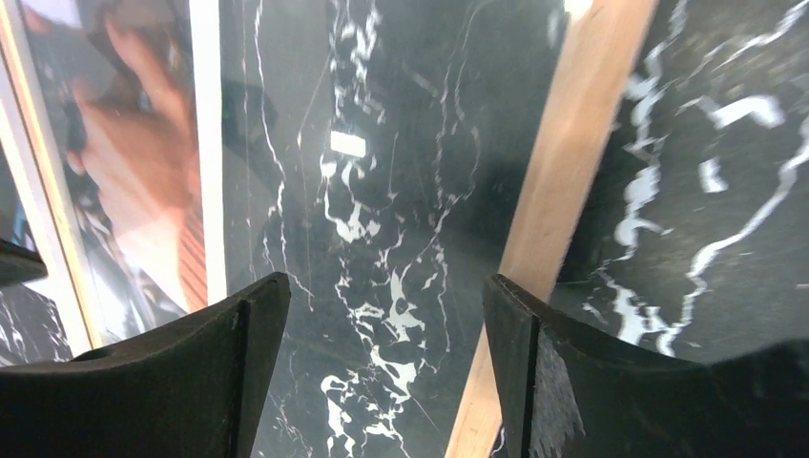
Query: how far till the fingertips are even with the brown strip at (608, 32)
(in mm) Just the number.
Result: 46
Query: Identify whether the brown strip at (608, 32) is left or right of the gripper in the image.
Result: right
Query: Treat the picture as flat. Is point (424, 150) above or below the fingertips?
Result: above
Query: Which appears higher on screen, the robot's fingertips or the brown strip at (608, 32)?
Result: the brown strip at (608, 32)
